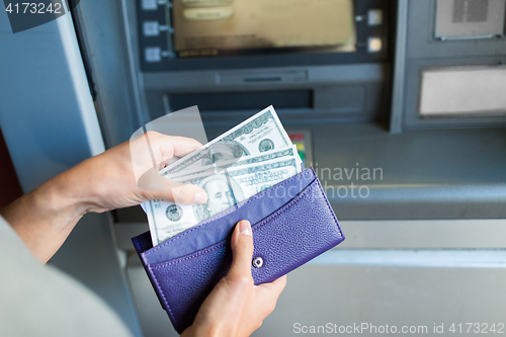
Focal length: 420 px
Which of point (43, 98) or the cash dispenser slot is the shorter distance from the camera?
Point (43, 98).
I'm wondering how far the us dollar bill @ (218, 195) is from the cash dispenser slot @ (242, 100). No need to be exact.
About 240 millimeters.
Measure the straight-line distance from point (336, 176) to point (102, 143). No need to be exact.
About 278 millimeters.
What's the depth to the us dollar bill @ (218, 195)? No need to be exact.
About 400 millimeters.
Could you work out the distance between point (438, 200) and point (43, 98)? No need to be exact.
About 442 millimeters.
